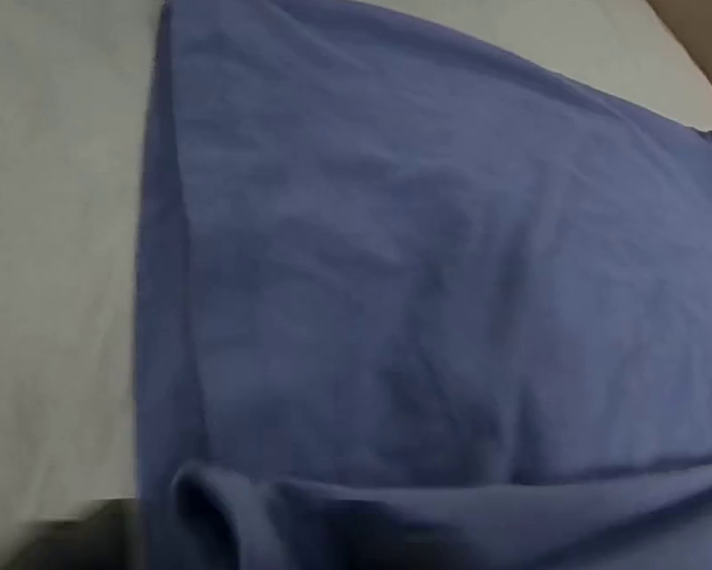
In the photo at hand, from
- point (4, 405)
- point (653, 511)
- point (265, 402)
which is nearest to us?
point (4, 405)

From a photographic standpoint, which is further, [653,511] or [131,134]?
[653,511]

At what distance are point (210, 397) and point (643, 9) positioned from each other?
3.080ft

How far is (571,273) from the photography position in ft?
0.758

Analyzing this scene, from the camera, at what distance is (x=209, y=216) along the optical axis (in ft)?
0.513

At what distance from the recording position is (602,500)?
0.597 ft

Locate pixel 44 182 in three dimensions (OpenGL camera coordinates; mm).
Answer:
(-98, 34, -138)

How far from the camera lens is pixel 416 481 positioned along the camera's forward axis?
0.157m

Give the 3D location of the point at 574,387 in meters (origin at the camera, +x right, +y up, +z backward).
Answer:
(0.095, -0.042, -0.204)

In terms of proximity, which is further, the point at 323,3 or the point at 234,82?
the point at 323,3

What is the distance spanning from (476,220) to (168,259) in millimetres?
129

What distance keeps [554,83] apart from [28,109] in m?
0.306

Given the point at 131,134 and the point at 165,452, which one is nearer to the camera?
the point at 165,452

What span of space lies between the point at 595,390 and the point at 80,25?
0.898 ft

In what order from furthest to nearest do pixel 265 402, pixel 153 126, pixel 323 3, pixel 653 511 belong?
pixel 323 3, pixel 653 511, pixel 153 126, pixel 265 402

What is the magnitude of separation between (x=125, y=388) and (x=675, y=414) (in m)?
0.251

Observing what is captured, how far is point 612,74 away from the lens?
40.1 cm

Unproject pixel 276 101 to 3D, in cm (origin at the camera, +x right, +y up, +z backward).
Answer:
(-3.0, 7.5, -19.6)

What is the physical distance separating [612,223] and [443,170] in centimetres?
11.7

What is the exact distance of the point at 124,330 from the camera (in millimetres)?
129

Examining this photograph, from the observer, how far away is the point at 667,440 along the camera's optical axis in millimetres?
215

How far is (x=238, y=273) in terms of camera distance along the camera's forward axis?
15.2 centimetres

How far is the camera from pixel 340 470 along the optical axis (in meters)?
0.146
